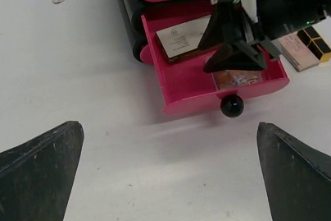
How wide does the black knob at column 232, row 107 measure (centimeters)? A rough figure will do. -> About 3 centimeters, judging by the image.
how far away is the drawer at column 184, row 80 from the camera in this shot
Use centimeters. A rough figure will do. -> Roughly 45 centimeters from the viewpoint.
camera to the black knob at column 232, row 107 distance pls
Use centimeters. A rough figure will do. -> The black knob at column 232, row 107 sits about 41 centimeters away.
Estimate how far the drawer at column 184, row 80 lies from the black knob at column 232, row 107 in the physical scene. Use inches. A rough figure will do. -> Straight line: 3 inches.
